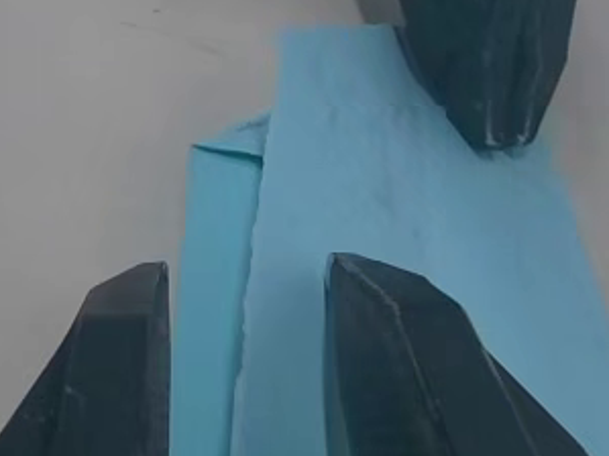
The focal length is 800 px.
Query: Along the viewing direction, how far away is point (58, 434)?
Result: ~66 mm
Query: Camera-to-point (477, 279) range?
Result: ~128 mm
Query: Find the distance between point (131, 383) and the camera.
Result: ~70 mm
Query: Depth of point (298, 253) from the viewer?
Result: ~114 mm
Query: How far off is point (178, 235) from whoever took this picture?
Result: ~124 mm
Query: Is the distance from the camera to point (66, 347) greater than the distance to point (298, 200)? (yes/no)
Result: no
Query: Determine the distance from point (178, 235) to point (477, 279).
Result: ~47 mm
